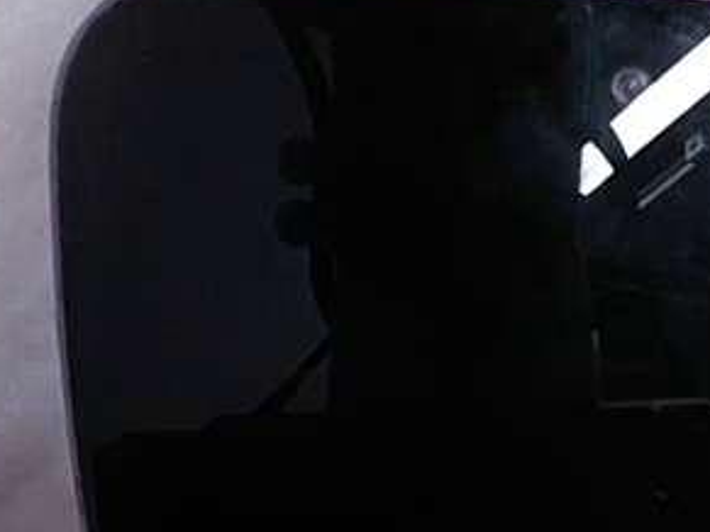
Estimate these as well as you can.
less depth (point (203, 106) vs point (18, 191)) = point (203, 106)
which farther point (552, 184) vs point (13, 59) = point (13, 59)
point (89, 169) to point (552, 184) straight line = 3.6 centimetres
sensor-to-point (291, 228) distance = 6.6 centimetres
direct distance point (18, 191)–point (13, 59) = 4.0 centimetres
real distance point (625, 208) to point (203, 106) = 3.3 centimetres
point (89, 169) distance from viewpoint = 6.7 centimetres
